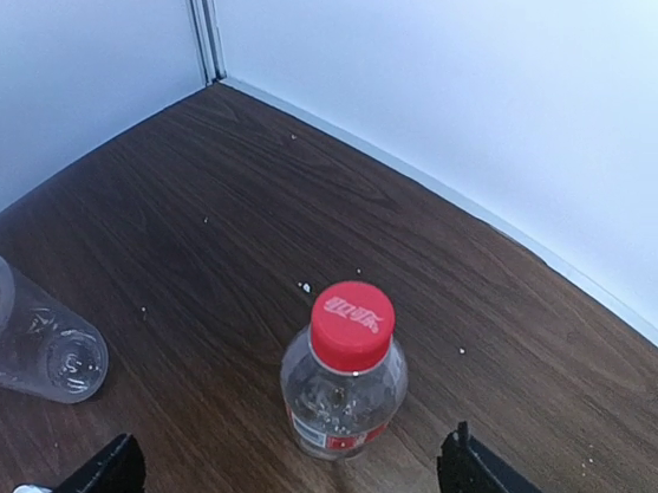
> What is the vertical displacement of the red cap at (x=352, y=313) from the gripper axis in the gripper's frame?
up 0.011 metres
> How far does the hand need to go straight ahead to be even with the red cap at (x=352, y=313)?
0.053 metres
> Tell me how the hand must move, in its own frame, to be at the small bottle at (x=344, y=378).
right 0.021 metres, down 0.021 metres, forward 0.055 metres
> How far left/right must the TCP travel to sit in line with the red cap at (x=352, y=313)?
right 0.021 metres
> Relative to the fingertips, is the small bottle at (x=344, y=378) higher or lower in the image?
higher
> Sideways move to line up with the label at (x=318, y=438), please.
right 0.014 metres
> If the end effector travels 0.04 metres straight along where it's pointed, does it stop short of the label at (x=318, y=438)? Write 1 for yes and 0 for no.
1
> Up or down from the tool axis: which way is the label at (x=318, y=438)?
down
